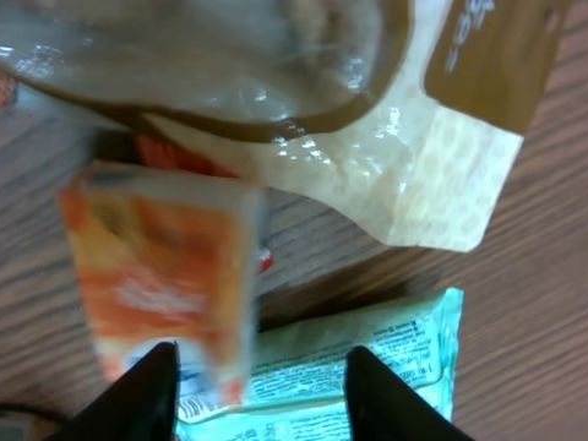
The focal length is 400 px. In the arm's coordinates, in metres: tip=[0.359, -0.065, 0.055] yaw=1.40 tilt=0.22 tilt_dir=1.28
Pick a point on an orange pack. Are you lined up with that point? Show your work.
Orange pack: at (162, 228)
Spot straight below the gripper: (250, 313)
Error right in the picture: about -0.022 m
Error up in the picture: about 0.027 m
Picture right, in the arm's axes = (cos(yaw), sin(yaw)) = (cos(1.40), sin(1.40)) = (0.170, 0.985)
Picture up, in the arm's axes = (-sin(yaw), cos(yaw)) = (-0.985, 0.170)
Move = error right * picture right + error up * picture up = -0.022 * (0.170, 0.985) + 0.027 * (-0.985, 0.170) = (-0.030, -0.017) m
Target = tip + move = (0.359, -0.065) + (-0.030, -0.017) = (0.329, -0.082) m
Length of the move = sqrt((-0.030)^2 + (-0.017)^2) = 0.034 m
Lined up (within 0.02 m)? 0.034 >= 0.02, so no
